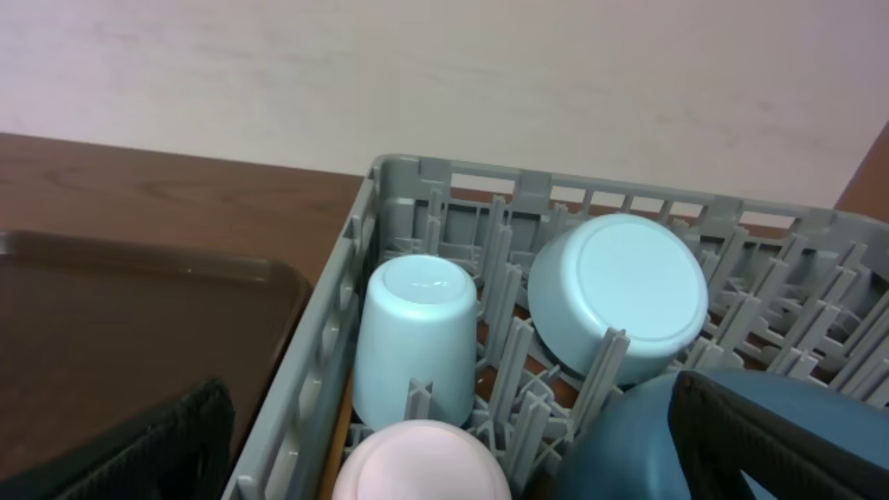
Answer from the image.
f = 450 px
> The pink cup at pixel (x=424, y=470) stays put; if you carried the upturned bowl at pixel (x=621, y=293) there, would you move it right or left across the image? Answer in JSON.
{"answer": "left"}
> The location of the upturned bowl at pixel (x=621, y=293): how do I move the light blue cup at pixel (x=413, y=334) there, using the camera's left/right, up/down and forward/back? In millimetres, please. A rough figure will do. Count right and down and forward as positive. Answer in JSON.
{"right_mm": 125, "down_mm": -13, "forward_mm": 61}
> To get to the pink cup at pixel (x=424, y=470), does the upturned bowl at pixel (x=621, y=293) need to travel up or down in the frame? Answer in JSON.
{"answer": "down"}
> To reach where the upturned bowl at pixel (x=621, y=293) sits, must the pink cup at pixel (x=424, y=470) move closer to the camera or farther from the camera? Answer in JSON.
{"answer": "farther"}
> Given a 300 mm finger opening, is the upturned bowl at pixel (x=621, y=293) too wide? Answer in JSON.
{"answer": false}
